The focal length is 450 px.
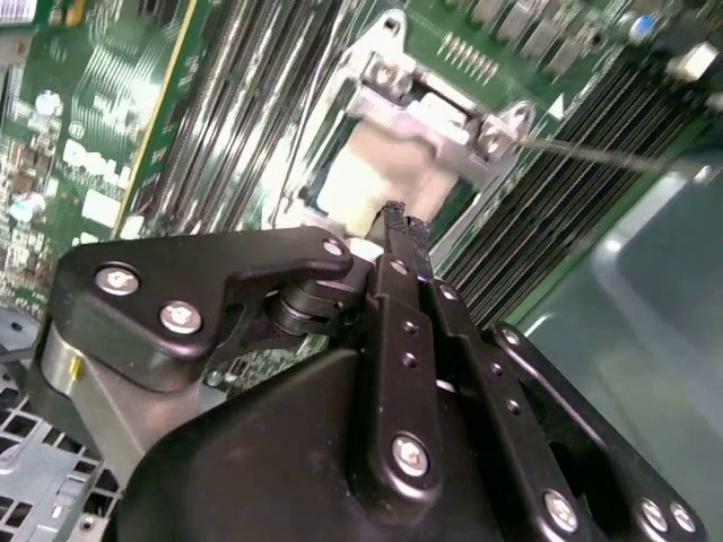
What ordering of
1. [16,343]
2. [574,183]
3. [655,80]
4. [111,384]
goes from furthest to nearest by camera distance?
[16,343]
[574,183]
[655,80]
[111,384]

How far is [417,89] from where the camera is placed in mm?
156

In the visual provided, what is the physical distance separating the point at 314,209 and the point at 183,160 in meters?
0.052

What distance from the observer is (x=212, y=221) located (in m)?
0.181

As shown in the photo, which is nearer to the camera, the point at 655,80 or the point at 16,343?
the point at 655,80

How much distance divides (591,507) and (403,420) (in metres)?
0.048

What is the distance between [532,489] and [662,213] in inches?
5.91

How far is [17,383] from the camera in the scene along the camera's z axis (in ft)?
0.697

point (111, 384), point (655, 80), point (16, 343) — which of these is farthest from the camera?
point (16, 343)

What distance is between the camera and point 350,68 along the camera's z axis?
15.2cm

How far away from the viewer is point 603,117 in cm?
16.0

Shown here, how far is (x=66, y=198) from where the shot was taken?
0.179 metres

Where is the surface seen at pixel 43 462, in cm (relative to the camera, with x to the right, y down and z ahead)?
(-16.0, 9.8, 22.5)

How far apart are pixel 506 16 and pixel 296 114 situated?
7.6 cm

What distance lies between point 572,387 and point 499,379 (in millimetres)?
30

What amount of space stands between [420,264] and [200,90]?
0.317 feet

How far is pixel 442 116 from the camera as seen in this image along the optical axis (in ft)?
0.505

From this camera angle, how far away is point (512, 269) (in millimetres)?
194

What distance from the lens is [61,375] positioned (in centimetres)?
7.2

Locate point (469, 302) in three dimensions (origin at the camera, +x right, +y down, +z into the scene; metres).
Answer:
(0.050, 0.015, 0.203)

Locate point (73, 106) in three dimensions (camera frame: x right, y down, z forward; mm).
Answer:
(-103, -59, 160)

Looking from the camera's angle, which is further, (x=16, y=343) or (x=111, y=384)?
(x=16, y=343)

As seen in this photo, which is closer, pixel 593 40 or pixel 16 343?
pixel 593 40
